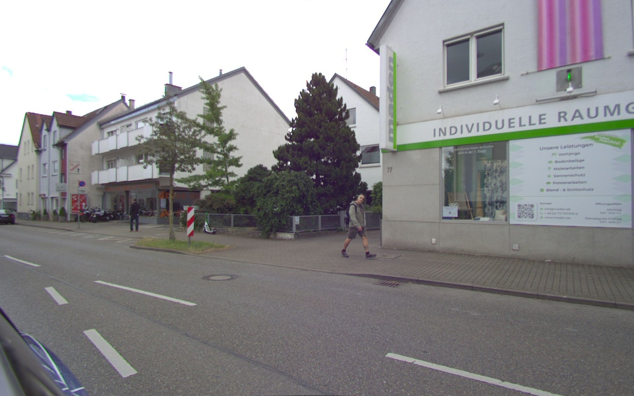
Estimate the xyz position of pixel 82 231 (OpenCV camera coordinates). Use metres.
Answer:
(-15.50, 2.24, 22.23)

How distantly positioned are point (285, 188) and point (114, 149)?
2156 cm

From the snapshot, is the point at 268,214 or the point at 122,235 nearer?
the point at 268,214

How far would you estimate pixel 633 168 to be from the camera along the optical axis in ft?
23.7

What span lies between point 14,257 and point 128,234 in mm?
8684

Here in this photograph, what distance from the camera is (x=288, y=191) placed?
543 inches

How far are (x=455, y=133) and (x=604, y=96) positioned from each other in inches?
128

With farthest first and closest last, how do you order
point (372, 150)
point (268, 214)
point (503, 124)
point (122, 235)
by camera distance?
point (372, 150), point (122, 235), point (268, 214), point (503, 124)

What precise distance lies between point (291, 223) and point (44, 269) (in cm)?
868

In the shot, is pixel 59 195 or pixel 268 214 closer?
pixel 268 214

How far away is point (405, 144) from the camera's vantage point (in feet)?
34.2

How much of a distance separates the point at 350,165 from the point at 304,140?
8.17 ft

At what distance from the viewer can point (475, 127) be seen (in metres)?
9.16

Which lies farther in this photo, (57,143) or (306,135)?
(57,143)

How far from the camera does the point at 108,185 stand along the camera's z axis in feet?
103

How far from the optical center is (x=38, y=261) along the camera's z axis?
9.01 m

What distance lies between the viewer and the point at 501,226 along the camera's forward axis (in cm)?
873

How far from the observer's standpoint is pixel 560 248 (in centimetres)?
796

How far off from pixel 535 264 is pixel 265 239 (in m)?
9.58

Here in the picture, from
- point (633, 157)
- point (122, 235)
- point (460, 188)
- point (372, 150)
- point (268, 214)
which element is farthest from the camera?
point (372, 150)

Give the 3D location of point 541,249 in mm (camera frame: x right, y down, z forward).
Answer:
(5718, 1284, 8201)

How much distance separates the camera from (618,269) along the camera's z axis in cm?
693

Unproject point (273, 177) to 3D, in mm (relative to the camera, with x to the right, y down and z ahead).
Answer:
(-1709, -827, 14609)
